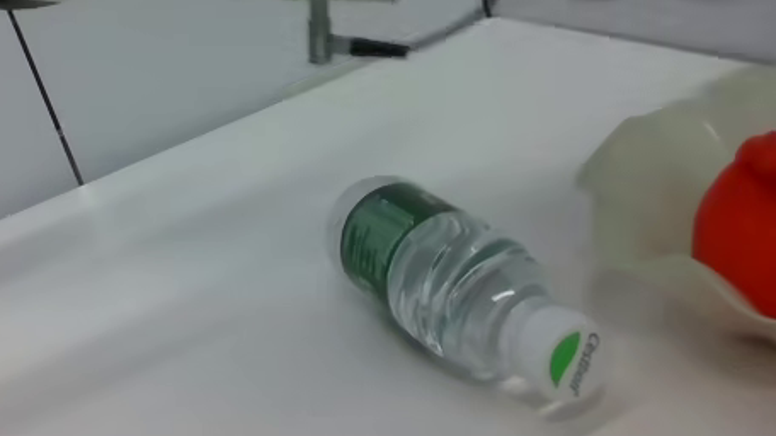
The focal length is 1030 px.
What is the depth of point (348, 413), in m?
0.450
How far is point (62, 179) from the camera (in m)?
0.878
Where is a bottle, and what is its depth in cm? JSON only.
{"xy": [462, 288], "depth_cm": 42.0}
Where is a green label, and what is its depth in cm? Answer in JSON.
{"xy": [378, 223], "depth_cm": 47.9}
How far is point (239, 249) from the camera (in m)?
0.648
